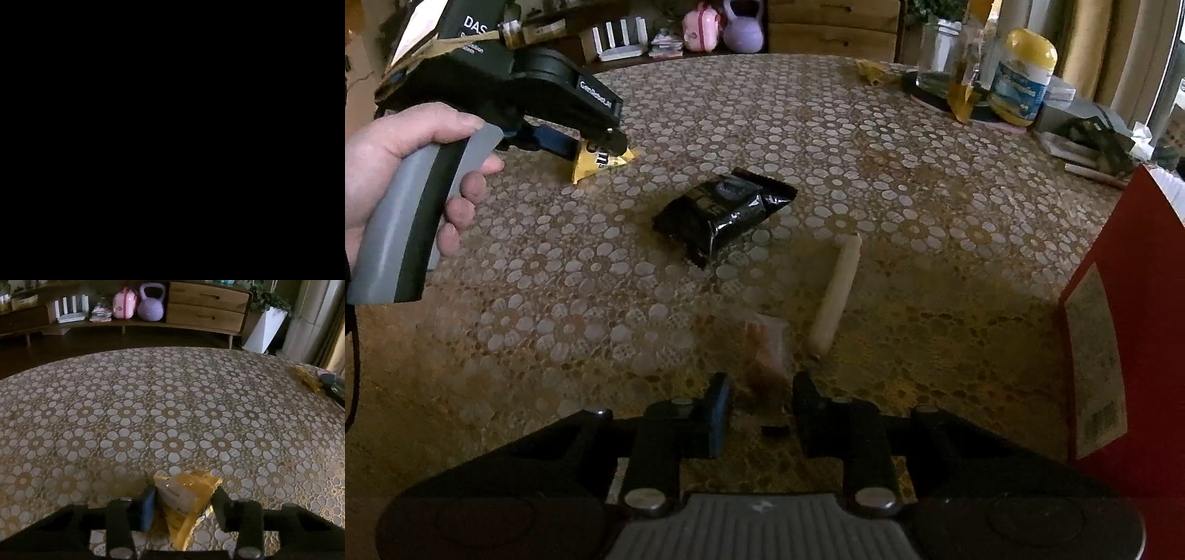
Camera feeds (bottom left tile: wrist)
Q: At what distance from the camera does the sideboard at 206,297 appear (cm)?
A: Roughly 118.2 cm.
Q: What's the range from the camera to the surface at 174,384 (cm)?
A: I'd estimate 27.9 cm.
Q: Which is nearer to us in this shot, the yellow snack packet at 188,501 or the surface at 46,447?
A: Closer: the yellow snack packet at 188,501
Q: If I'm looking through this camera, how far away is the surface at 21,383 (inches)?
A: It's 10.5 in away.
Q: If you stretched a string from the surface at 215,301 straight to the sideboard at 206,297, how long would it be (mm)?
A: Estimated: 63 mm.
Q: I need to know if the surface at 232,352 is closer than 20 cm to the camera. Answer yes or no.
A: No.
